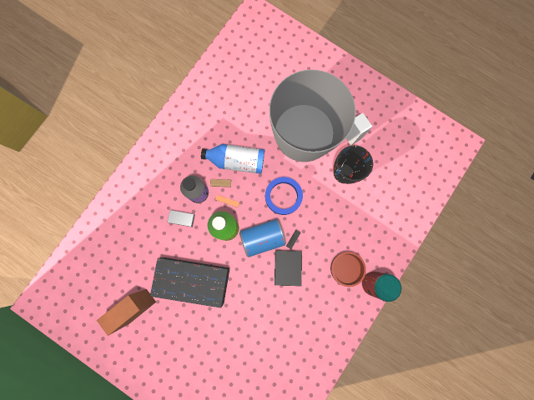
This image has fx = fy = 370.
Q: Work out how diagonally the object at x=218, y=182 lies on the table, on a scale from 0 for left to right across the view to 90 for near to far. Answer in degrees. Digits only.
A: 2
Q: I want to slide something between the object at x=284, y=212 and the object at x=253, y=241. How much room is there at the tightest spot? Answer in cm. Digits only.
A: 2.0
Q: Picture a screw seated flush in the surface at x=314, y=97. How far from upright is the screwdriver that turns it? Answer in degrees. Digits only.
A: 82
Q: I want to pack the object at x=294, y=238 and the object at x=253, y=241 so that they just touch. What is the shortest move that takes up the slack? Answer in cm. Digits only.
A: 0.8
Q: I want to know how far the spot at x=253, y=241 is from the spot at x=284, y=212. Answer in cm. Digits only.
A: 12.8
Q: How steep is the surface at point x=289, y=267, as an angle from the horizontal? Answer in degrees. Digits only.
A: 0
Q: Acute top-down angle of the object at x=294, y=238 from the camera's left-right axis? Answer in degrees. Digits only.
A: 60
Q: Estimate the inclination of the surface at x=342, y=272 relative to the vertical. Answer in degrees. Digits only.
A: 90
